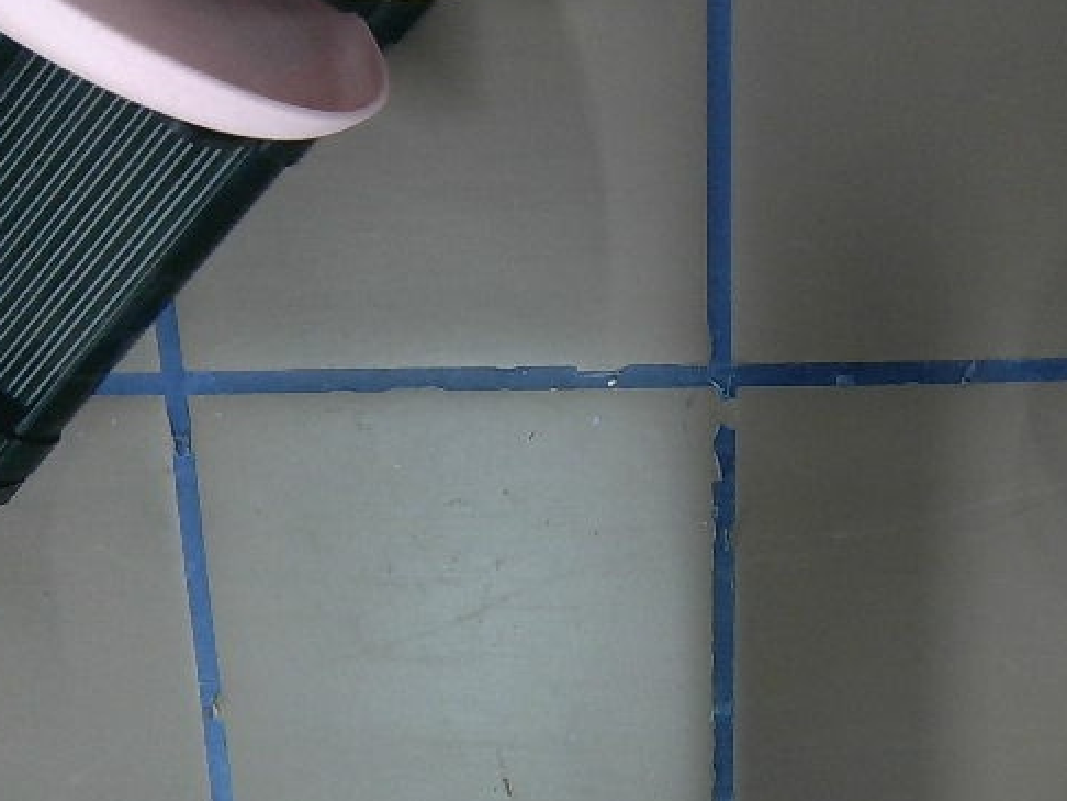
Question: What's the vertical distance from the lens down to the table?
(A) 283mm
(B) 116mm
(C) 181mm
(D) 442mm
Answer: (D)

